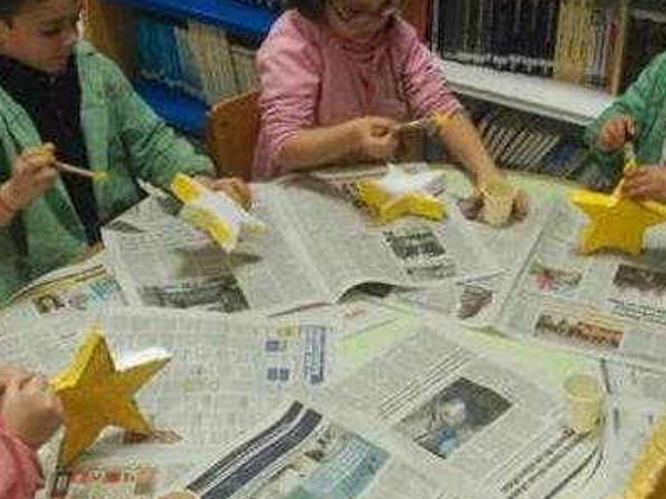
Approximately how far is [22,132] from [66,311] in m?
0.44

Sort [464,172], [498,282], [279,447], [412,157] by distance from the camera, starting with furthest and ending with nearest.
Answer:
[412,157]
[464,172]
[498,282]
[279,447]

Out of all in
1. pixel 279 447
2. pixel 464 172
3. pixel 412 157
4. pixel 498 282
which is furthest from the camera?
pixel 412 157

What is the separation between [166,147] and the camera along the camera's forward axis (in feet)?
7.20

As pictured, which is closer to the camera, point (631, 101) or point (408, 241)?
point (408, 241)

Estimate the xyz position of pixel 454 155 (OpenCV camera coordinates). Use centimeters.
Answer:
(23, -17, 218)

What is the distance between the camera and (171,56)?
3503 millimetres

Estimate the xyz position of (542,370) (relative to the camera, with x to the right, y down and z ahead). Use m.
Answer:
(0.28, 0.16, 1.59)

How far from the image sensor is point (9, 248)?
2038mm

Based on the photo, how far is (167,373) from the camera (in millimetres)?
1567

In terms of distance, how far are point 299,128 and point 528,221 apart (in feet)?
1.57

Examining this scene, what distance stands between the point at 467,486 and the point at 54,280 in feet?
2.35

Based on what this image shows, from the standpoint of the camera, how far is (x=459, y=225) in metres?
1.90

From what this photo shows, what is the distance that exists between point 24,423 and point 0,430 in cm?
4

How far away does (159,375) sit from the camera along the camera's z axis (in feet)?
5.12

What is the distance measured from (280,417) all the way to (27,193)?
0.60 meters

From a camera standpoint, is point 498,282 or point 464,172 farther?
point 464,172

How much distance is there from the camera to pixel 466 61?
2.97m

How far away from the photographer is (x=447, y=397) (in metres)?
1.52

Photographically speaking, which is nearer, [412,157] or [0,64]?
[0,64]

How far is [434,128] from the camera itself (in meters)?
2.27

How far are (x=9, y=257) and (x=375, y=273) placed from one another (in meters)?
0.68

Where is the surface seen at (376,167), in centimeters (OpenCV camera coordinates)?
(8, -14, 207)
